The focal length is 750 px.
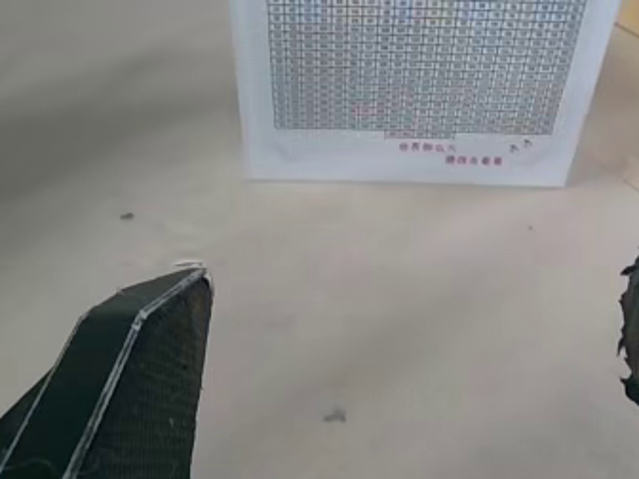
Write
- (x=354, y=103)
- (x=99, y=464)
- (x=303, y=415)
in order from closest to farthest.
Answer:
1. (x=99, y=464)
2. (x=303, y=415)
3. (x=354, y=103)

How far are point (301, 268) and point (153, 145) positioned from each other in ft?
0.372

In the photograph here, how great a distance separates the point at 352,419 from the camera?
0.277 meters

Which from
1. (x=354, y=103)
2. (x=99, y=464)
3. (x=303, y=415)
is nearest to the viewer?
(x=99, y=464)

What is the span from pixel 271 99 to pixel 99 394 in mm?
284

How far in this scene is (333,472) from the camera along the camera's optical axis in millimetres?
263

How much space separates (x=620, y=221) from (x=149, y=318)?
317 mm

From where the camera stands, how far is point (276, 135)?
35.5 centimetres

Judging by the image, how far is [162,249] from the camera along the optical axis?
338mm

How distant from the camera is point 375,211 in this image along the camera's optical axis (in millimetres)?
358

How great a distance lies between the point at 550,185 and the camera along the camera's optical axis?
0.366 metres

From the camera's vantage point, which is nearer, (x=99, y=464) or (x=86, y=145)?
(x=99, y=464)

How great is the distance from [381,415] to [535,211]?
137 mm

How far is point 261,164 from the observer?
0.367 metres

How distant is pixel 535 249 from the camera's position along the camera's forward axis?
1.116ft

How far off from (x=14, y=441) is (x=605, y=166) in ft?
1.194

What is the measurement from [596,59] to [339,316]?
0.508ft

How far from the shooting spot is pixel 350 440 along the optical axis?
0.890 ft

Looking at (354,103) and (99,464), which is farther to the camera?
(354,103)

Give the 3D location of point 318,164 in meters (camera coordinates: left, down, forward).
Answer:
(0.000, -0.037, 0.366)

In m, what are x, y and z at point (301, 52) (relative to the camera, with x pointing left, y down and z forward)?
(0.008, -0.081, 0.323)

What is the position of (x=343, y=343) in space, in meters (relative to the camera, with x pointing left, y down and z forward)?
(-0.010, 0.042, 0.303)

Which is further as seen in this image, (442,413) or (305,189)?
(305,189)
